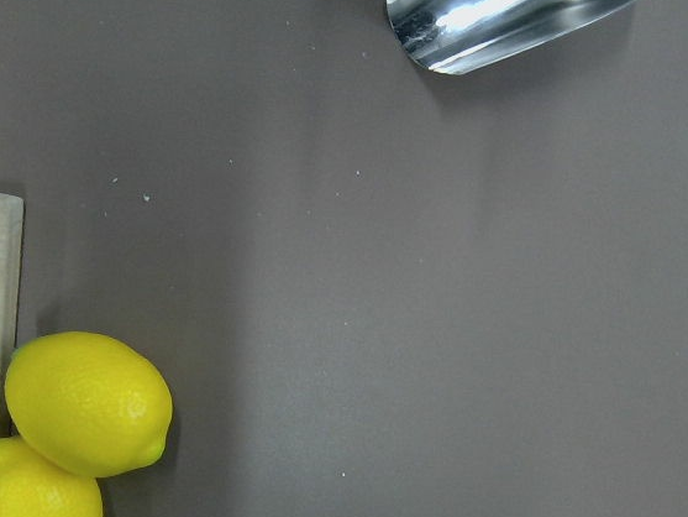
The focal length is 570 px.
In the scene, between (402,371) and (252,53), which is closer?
(252,53)

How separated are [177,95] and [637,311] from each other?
0.958 ft

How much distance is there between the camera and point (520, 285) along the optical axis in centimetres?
33.2

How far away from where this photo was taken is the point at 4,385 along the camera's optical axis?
0.326 m

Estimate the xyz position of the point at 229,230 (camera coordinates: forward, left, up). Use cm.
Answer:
(32.7, 6.5, 1.6)

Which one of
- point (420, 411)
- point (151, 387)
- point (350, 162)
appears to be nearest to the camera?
point (151, 387)

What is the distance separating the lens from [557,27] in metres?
0.285

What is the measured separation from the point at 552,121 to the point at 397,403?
18.6cm

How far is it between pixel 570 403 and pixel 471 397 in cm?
6.1

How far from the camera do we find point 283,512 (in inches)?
13.86

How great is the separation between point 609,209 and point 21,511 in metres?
0.351

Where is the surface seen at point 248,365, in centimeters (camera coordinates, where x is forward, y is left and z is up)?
(33.8, 5.6, -6.3)

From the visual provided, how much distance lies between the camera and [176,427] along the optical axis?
34.3 centimetres

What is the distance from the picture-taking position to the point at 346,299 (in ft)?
1.092

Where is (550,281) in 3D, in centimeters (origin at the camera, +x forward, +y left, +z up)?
(33.2, -12.1, -1.3)

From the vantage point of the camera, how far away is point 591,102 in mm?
317

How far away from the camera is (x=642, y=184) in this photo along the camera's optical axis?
32.3 centimetres

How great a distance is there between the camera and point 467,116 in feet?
1.043

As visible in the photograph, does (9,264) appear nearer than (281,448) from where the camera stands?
Yes

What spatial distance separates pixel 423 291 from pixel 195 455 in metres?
0.169

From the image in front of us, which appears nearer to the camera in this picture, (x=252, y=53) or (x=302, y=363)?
(x=252, y=53)

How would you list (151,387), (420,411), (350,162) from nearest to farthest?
(151,387) → (350,162) → (420,411)

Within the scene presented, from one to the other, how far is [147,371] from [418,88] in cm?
21.2
